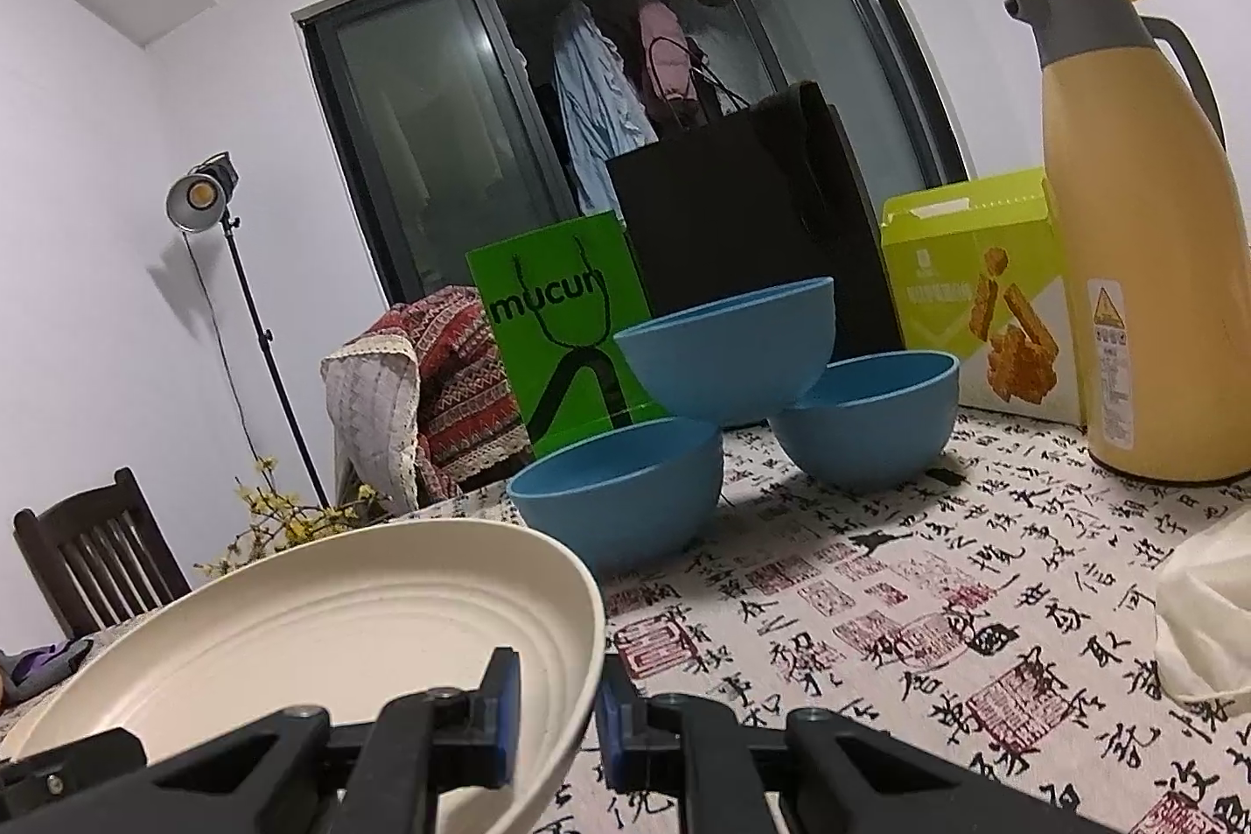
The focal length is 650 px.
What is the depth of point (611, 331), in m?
0.69
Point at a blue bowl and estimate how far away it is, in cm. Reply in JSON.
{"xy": [730, 361], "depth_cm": 35.1}
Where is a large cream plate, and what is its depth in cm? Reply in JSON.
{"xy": [352, 622], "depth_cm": 20.8}
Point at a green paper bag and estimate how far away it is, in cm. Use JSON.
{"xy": [561, 290], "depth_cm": 66.7}
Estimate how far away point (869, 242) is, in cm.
53.0
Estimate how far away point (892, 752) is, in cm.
7.3
